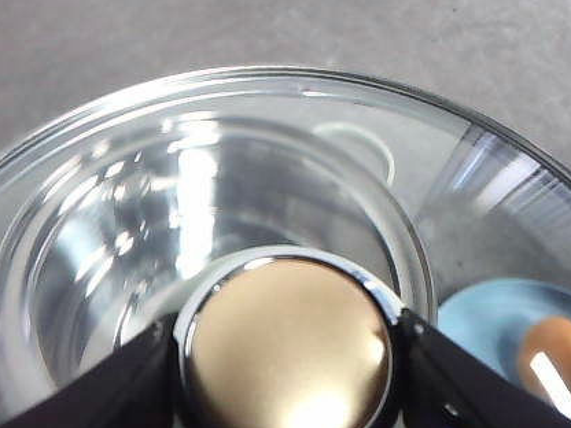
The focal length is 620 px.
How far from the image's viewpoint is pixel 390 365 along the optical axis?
0.115 m

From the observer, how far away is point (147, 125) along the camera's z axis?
0.236 metres

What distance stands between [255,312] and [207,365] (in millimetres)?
13

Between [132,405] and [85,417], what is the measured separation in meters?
0.010

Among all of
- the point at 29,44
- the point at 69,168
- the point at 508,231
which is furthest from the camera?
the point at 29,44

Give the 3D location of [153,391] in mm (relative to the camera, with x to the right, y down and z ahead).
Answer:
(-22, 30, 106)

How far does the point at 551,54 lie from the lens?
2.319 ft

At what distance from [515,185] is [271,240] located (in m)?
0.099

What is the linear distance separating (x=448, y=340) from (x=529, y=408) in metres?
0.024

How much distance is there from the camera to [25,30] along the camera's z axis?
638mm

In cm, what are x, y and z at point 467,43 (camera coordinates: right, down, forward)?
(20.6, -19.4, 70.4)

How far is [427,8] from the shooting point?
28.88 inches

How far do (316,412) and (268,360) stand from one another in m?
0.012

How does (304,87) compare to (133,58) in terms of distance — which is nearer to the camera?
(304,87)

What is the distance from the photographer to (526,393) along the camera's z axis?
93mm

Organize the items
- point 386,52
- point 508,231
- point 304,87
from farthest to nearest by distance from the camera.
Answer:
point 386,52 > point 508,231 > point 304,87

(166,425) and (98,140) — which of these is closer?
(166,425)

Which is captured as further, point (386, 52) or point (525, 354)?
point (386, 52)

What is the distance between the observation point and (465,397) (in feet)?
0.302

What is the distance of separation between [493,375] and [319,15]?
0.656 metres

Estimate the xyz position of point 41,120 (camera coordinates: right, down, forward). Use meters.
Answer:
(-0.222, -0.086, 0.571)

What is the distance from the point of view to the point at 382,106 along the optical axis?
260 millimetres

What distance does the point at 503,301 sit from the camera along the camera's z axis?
0.497 m
